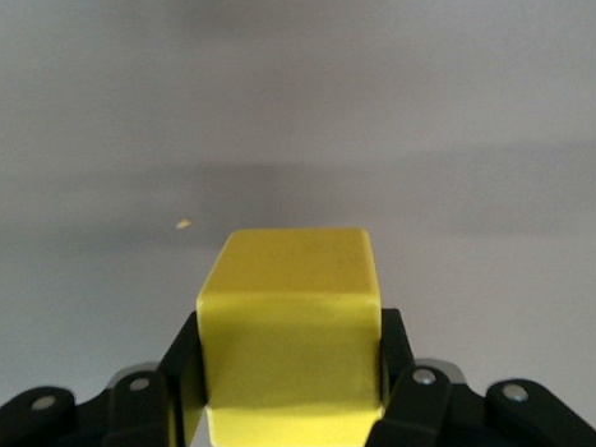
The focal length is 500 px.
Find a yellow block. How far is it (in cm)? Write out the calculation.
Pixel: (289, 335)
Opposite edges: (201, 340), (381, 338)
Apparent size = √((381 - 201)² + (340 - 338)²) = 180 px
Real size ≈ 4.9 cm
Distance = focal length · real size / apparent size = 500 · 4.9 / 180 = 13.6 cm
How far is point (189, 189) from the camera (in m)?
0.280
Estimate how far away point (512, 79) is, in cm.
24.4
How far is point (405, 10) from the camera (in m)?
0.234
